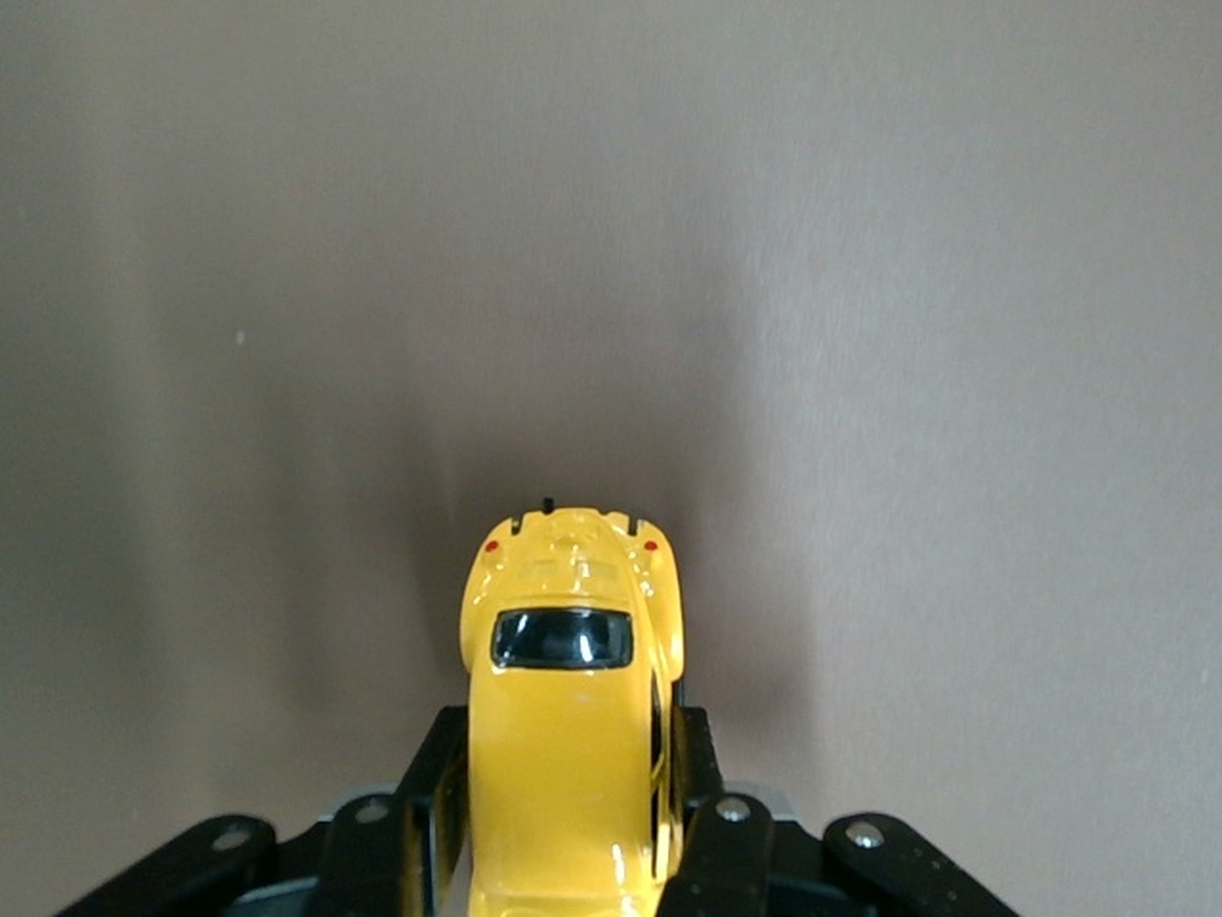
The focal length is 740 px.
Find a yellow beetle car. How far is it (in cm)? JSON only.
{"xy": [569, 639], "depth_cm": 13.2}
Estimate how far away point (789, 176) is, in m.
0.15
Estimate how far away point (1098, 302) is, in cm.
15.0
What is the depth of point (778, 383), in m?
0.16
